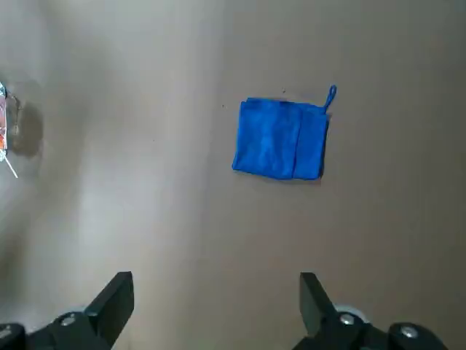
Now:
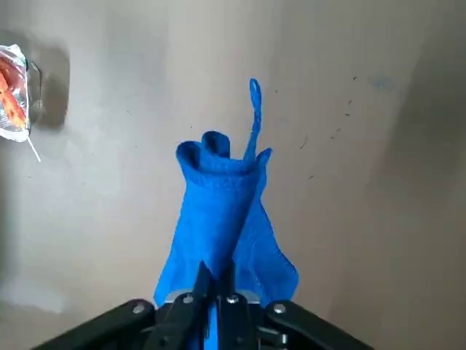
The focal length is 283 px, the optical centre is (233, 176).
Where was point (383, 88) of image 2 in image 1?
[306, 98]
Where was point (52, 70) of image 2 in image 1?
[29, 99]
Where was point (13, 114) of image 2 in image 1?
out of view
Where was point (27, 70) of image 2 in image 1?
[6, 99]
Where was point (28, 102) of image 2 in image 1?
[6, 127]
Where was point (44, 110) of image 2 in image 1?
[21, 135]
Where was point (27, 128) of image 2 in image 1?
[4, 149]
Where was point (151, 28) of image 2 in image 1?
[116, 61]
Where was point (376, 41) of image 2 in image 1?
[296, 63]
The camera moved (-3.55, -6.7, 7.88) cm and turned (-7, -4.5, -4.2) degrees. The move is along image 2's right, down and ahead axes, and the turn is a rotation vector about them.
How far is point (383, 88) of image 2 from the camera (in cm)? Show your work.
Match in image 1: (306, 98)
Lens distortion: small
Corrected for the turn = (306, 98) rotated by (7, 4.5, 4.2) degrees = (341, 64)
Shift in x = 341 − 383 = -42 px
Pixels from centre = 341 − 233 = 108 px
Depth = (focal length × move right − pixels from centre × move ahead) / shift = (283 × (-3.55) − 108 × 7.88) / (-42) = (-1004.65 − 851.04) / (-42) = -1855.69 / (-42) = 44.2 cm
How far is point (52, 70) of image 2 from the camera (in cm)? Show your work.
Match in image 1: (29, 99)
Lens distortion: small
Corrected for the turn = (29, 99) rotated by (7, 4.5, 4.2) degrees = (60, 51)
Shift in y = 51 − 70 = -19 px
Pixels from centre = 51 − 176 = -125 px
Depth = (focal length × move down − pixels from centre × move ahead) / shift = (283 × (-6.7) − (-125) × 7.88) / (-19) = (-1896.1 − (-985)) / (-19) = -911.1 / (-19) = 48.0 cm
